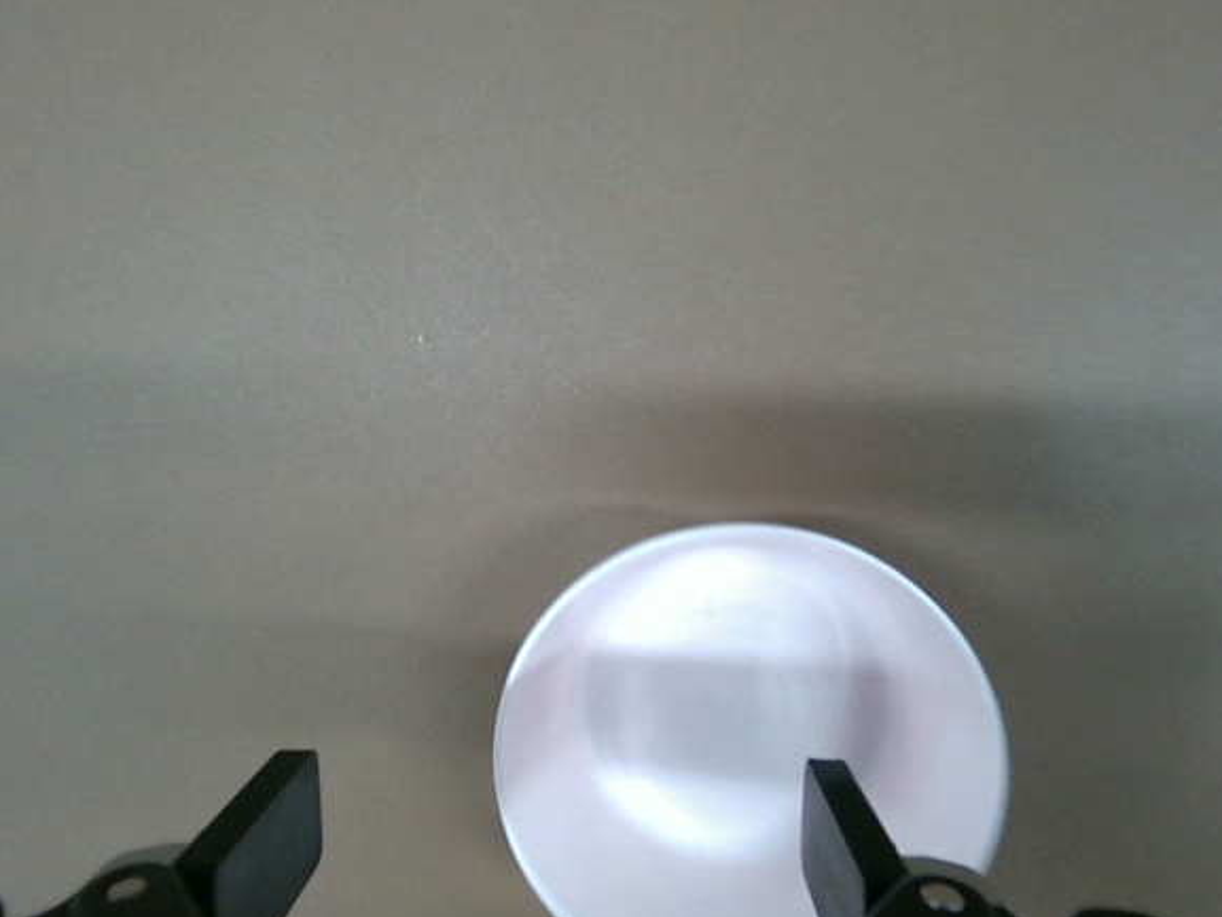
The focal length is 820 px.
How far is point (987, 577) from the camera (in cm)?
22.2
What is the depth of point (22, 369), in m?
0.239
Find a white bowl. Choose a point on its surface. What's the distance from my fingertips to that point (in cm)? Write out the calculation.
Where the fingertips would meet: at (562, 806), depth ≈ 16.4 cm
White bowl: at (723, 655), depth ≈ 22.6 cm
Ahead = object depth − fingertip depth = 22.6 − 16.4 = 6.2 cm
Right of the fingertips ≈ 4.0 cm
Down from the fingertips ≈ -1.9 cm
Distance = √(ahead² + right² + down²) = √(6.2² + 4.0² + (-1.9)²) = 7.6 cm
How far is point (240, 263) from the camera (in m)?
0.230
